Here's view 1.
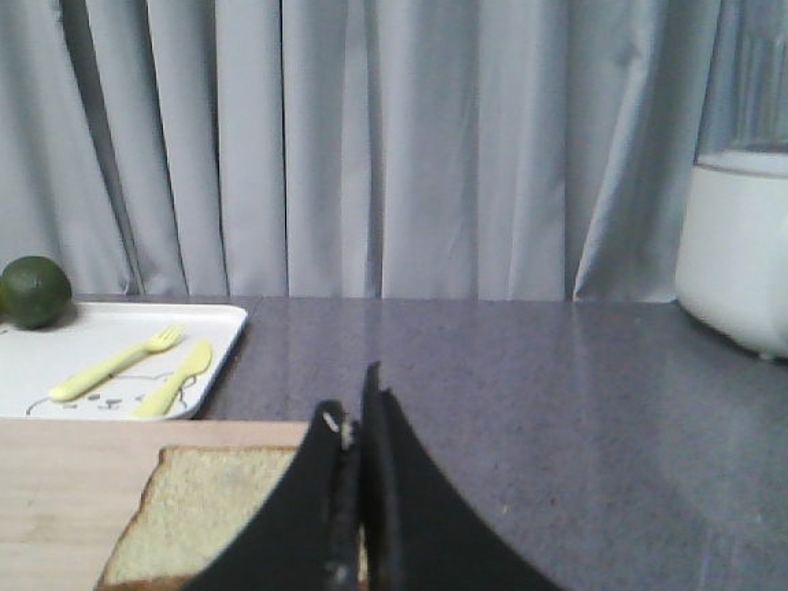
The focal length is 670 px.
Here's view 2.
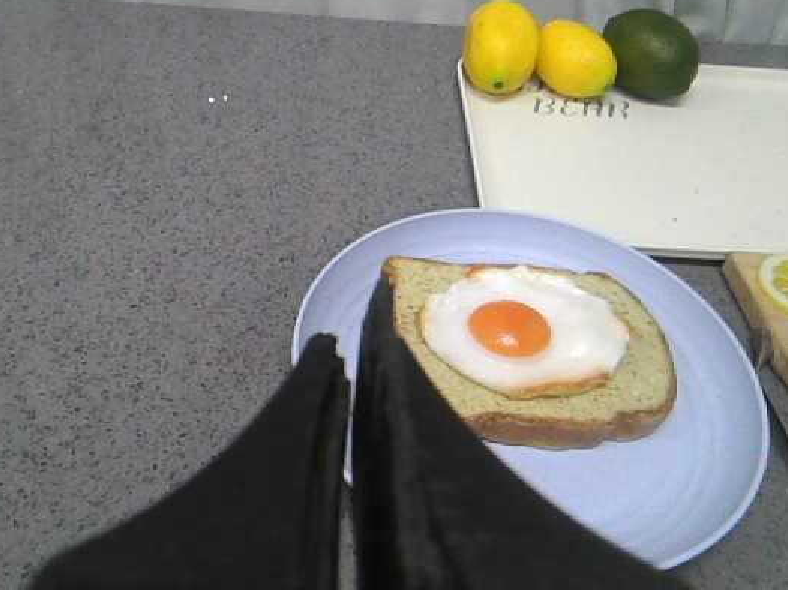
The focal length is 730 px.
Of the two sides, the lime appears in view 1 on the left.
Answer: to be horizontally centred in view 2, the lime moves left.
